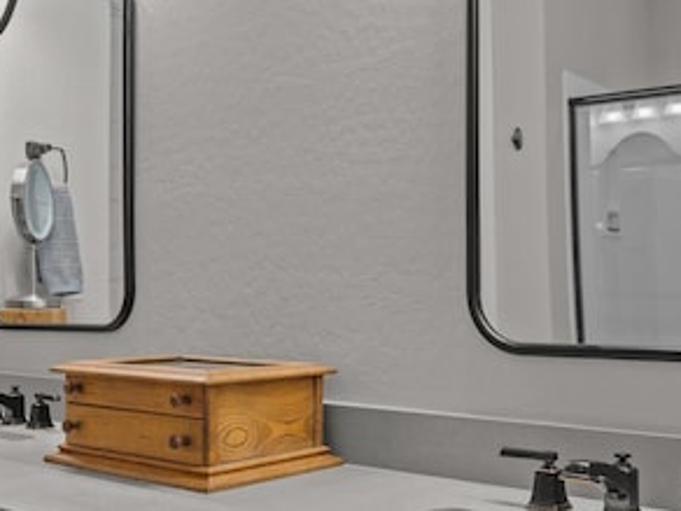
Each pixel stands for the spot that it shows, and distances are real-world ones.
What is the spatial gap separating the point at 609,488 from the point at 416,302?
48 centimetres

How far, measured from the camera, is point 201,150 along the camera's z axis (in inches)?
75.0

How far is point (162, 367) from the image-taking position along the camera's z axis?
1637 mm

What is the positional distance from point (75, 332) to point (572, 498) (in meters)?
1.30

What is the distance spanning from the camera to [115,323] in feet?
6.74

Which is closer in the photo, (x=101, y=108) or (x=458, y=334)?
(x=458, y=334)

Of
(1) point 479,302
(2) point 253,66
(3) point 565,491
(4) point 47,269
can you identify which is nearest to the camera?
(3) point 565,491

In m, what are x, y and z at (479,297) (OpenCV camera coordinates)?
(0.22, 0.07, 1.45)

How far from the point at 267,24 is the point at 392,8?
0.31m

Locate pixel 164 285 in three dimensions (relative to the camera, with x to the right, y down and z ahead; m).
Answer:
(-0.38, 0.07, 1.96)

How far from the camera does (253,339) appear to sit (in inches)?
70.1

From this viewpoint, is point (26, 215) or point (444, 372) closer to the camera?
point (444, 372)

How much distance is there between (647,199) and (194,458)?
29.8 inches

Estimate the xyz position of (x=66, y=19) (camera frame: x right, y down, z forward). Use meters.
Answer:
(-0.65, -0.56, 2.22)

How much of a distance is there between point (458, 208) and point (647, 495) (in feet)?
1.72

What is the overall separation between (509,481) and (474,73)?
636mm

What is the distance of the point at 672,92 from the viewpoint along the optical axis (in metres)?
1.29

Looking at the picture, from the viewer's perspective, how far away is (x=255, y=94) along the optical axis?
181 centimetres

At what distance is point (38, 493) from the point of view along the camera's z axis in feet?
4.27

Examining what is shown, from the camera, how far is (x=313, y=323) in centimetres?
168

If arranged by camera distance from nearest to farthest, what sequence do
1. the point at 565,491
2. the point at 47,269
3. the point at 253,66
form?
the point at 565,491 → the point at 253,66 → the point at 47,269

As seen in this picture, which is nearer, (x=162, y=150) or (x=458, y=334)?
(x=458, y=334)

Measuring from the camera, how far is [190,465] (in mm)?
1369
